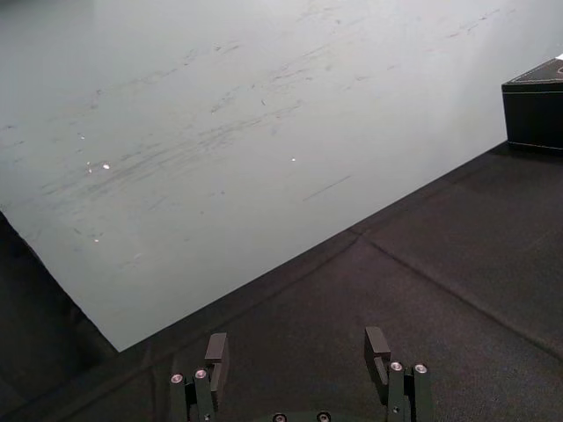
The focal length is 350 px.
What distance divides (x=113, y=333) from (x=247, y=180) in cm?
40.4

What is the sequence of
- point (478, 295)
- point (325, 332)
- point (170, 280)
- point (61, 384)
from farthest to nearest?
point (170, 280) > point (61, 384) > point (325, 332) > point (478, 295)

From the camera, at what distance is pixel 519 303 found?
30.9 centimetres

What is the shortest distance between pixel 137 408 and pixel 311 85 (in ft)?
1.897

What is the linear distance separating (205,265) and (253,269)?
0.098 m

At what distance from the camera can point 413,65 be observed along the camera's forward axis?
69.6cm

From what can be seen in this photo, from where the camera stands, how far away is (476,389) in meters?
0.261

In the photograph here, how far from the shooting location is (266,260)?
72.4 cm

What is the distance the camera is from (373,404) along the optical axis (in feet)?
0.996

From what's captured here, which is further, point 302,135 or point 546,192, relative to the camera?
point 302,135

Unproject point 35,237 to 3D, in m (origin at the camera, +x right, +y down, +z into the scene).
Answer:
(-0.450, 0.048, 0.625)

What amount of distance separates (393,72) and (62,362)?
81.3 centimetres

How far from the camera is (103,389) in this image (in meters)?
0.493

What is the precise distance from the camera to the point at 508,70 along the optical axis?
2.538 ft

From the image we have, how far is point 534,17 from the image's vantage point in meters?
0.749

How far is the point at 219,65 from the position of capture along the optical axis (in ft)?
1.993

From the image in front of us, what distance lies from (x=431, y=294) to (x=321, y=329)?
134 millimetres

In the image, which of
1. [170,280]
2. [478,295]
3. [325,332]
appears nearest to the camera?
[478,295]

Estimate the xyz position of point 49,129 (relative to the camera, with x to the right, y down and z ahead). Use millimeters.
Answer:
(-406, -141, 597)

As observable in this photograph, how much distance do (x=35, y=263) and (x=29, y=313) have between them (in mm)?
89

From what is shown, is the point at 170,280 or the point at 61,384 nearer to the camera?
the point at 61,384

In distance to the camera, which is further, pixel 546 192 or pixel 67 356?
pixel 67 356

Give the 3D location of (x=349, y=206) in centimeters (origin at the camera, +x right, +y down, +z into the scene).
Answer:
(13.9, -1.1, 74.5)
